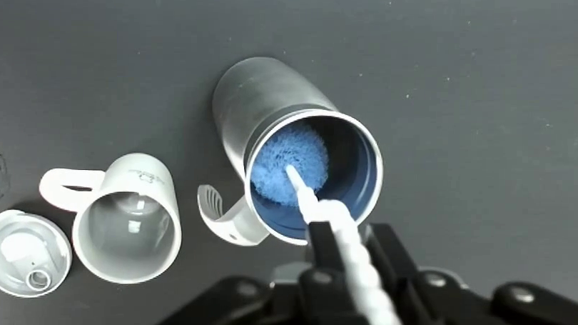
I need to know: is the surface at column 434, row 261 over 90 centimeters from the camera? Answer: No
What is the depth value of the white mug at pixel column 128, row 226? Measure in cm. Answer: 50.1 centimeters
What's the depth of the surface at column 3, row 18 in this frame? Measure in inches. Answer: 18.2 inches
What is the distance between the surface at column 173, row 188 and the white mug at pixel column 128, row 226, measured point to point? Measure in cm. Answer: 5.7 centimeters
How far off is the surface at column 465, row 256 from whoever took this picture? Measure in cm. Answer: 63.9 centimeters
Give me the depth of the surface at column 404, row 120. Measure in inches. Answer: 22.4 inches
